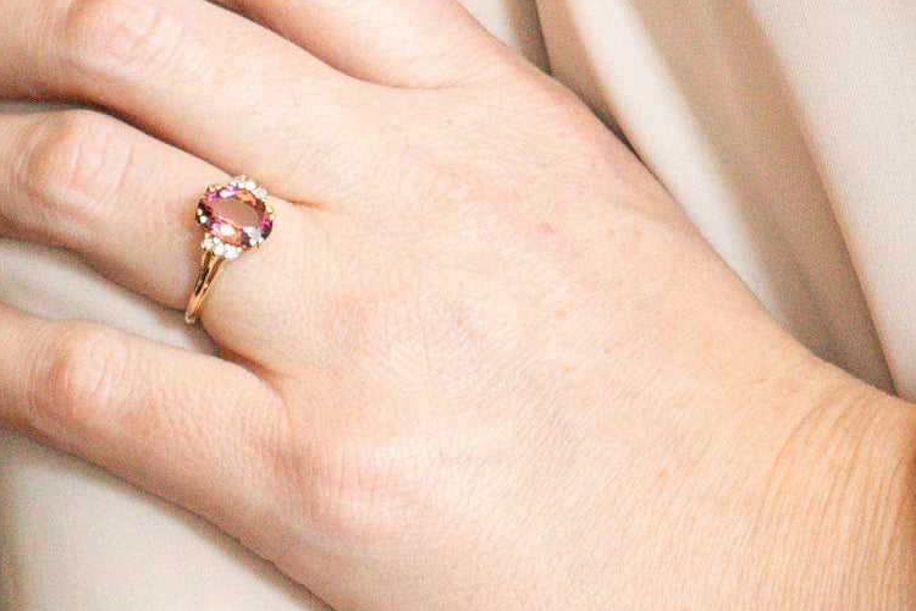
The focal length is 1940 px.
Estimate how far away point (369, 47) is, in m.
0.256
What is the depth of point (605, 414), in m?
0.241
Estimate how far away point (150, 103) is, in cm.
24.8
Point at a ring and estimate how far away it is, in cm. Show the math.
Location: (229, 231)
Edge pixels: (186, 319), (252, 180)
Size in pixels = √((252 − 186)² + (319 − 180)²) = 154 px
Real size ≈ 1.9 cm
Distance = focal length × real size / size in pixels = 1940 × 1.9 / 154 = 23.9 cm
